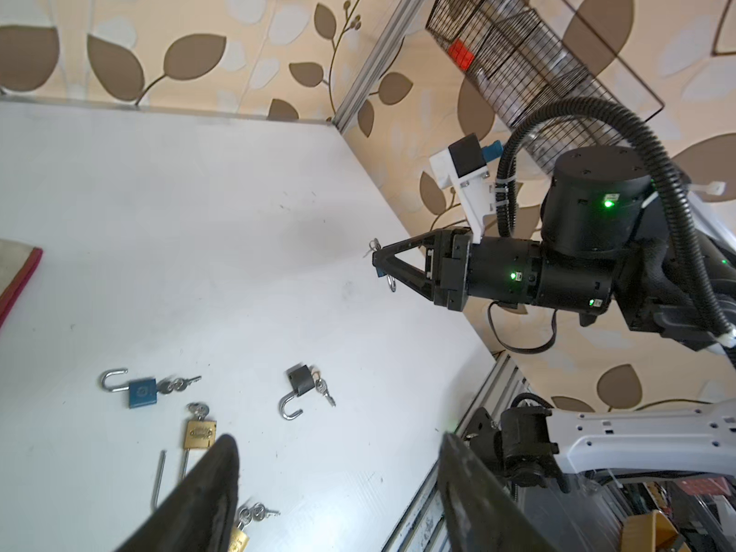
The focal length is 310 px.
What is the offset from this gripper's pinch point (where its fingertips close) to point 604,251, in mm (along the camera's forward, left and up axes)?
(147, -180, 68)

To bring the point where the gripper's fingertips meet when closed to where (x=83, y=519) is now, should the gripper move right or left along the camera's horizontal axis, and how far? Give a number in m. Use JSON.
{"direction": "left", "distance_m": 0.235}

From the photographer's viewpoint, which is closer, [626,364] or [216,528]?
[216,528]

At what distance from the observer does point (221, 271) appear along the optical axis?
42.8cm

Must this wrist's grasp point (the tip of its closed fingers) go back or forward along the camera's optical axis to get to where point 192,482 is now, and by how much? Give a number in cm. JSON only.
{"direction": "back", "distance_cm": 2.5}

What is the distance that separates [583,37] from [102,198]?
0.792 m

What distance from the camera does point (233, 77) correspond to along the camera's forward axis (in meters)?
0.577

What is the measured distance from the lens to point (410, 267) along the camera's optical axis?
0.326 metres

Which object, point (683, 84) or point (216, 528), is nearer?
point (216, 528)

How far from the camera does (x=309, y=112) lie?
0.791m

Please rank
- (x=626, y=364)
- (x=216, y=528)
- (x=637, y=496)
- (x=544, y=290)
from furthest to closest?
(x=637, y=496) > (x=626, y=364) > (x=544, y=290) > (x=216, y=528)

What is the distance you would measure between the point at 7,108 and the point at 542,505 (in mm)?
1003

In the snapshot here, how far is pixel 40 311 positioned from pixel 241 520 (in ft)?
0.945

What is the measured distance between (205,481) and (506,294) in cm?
27.3

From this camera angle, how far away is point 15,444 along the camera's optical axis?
23.6cm

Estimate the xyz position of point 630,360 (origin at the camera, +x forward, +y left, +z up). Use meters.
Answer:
(0.655, -0.513, -0.155)

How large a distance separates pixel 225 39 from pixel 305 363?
53.1 cm

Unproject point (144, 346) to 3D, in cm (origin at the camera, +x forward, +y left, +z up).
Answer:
(32.7, 25.5, -7.5)

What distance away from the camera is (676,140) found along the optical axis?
21.27 inches

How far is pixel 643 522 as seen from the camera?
67.7cm

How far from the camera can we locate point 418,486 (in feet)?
1.497

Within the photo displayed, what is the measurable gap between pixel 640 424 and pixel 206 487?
50.6 cm

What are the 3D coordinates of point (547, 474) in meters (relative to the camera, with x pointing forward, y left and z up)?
(0.434, -0.237, -0.248)

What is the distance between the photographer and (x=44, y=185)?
341 millimetres

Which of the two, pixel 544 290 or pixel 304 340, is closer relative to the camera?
pixel 544 290

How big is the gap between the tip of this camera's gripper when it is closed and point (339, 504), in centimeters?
35.4

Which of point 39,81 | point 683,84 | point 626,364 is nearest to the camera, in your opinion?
point 39,81
